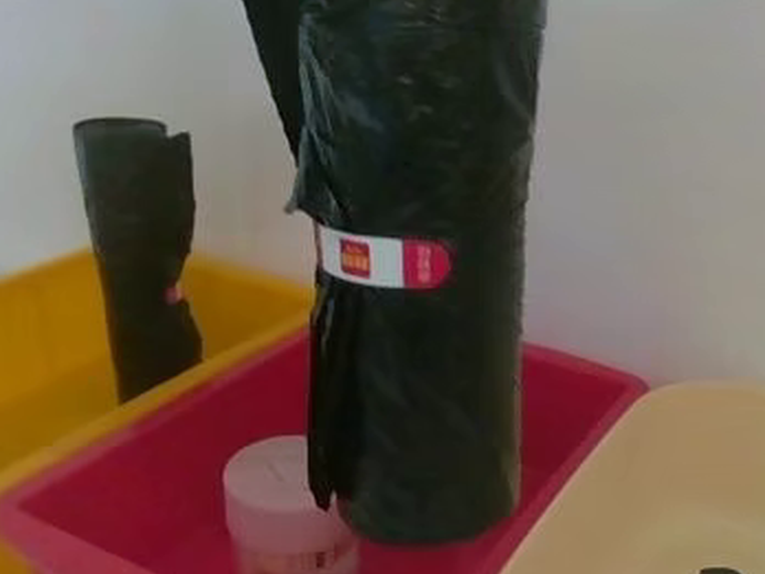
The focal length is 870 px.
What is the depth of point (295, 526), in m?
0.30
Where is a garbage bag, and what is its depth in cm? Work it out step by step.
Position in the image: (135, 168)
Endpoints: (98, 261), (190, 248)
Span in the image = sqrt((190 - 98)^2 + (261 - 248)^2) = 93 px
Physical span: about 4.7 cm
Depth = focal length * physical span / span in the image = 870 * 4.7 / 93 = 44.0 cm
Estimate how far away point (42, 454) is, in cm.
34.9
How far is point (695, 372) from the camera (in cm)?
45.5
